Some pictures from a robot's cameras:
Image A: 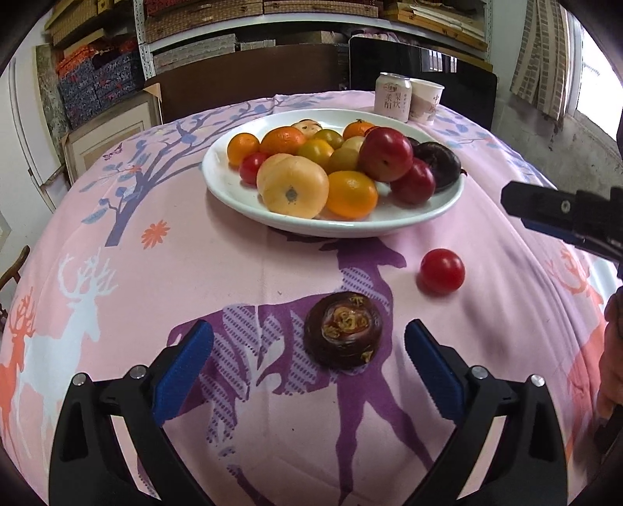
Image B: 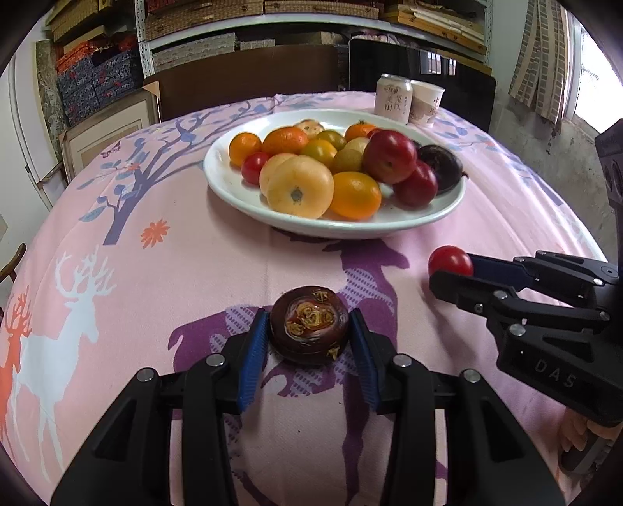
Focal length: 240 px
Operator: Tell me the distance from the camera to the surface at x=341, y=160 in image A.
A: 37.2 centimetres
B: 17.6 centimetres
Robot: B
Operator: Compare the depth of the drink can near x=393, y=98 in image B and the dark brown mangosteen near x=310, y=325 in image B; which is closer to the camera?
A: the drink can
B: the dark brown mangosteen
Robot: B
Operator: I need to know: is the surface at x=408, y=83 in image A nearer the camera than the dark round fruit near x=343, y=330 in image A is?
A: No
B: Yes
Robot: A
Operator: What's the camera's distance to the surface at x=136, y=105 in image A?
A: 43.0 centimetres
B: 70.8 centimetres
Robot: B
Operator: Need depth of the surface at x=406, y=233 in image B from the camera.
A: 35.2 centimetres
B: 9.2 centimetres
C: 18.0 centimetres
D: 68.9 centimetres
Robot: C
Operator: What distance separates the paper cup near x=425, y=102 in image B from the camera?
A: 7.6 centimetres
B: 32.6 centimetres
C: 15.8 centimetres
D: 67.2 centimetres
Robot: B
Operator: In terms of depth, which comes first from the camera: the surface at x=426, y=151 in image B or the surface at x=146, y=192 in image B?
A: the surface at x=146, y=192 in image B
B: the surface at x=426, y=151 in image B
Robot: B
